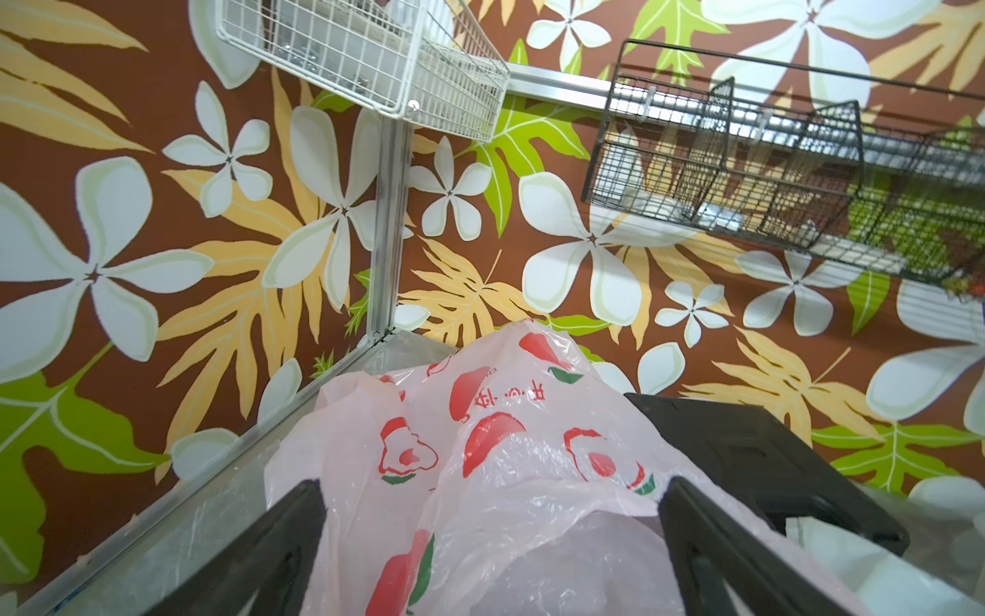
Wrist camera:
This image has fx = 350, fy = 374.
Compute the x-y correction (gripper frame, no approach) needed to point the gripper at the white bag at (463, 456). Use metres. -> Go 0.018m left and 0.103m down.
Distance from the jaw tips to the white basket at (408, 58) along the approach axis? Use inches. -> 7.4in.
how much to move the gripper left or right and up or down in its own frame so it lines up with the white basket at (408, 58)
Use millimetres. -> It's 50mm left and 118mm up.
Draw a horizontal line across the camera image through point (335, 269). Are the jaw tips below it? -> Yes.
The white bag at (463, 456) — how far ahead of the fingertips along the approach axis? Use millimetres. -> Approximately 102mm.
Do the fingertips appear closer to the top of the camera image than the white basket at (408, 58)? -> No.
